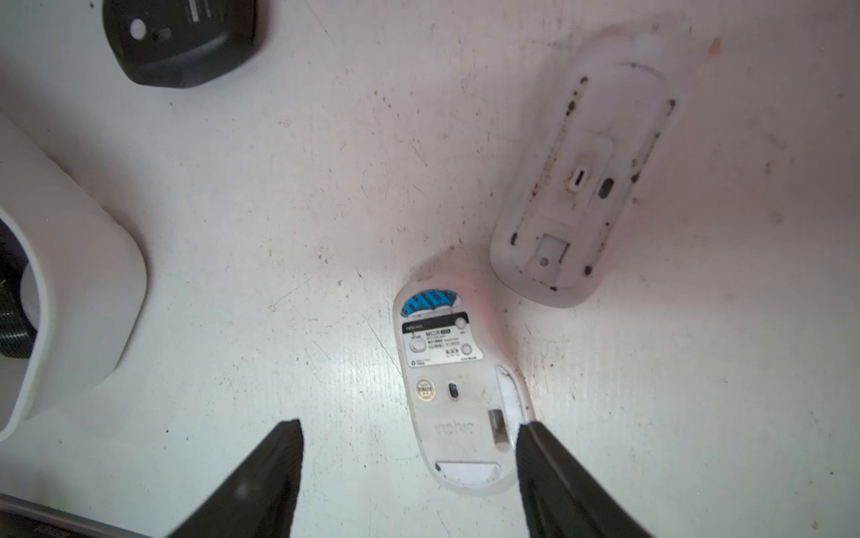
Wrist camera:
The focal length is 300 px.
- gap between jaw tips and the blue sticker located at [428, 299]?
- The separation between the fingertips and the blue sticker located at [428, 299] measures 0.070 metres.
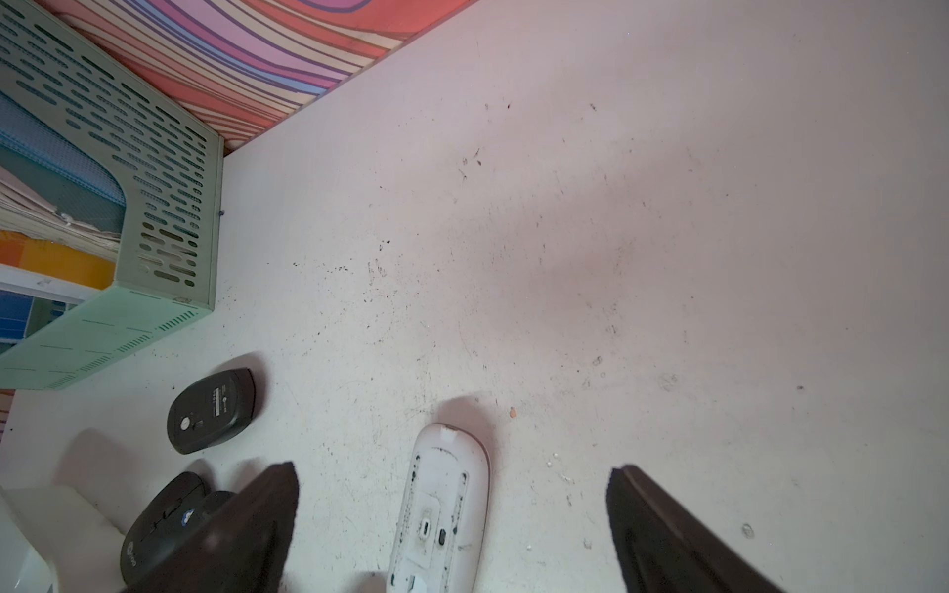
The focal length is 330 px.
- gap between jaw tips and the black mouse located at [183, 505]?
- The separation between the fingertips and the black mouse located at [183, 505] measures 0.343 metres.
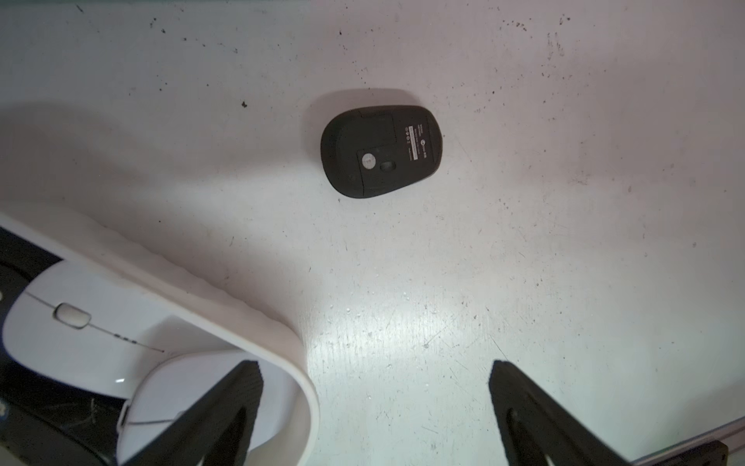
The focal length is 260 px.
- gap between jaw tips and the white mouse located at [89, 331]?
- The separation between the fingertips and the white mouse located at [89, 331] measures 0.153 metres.
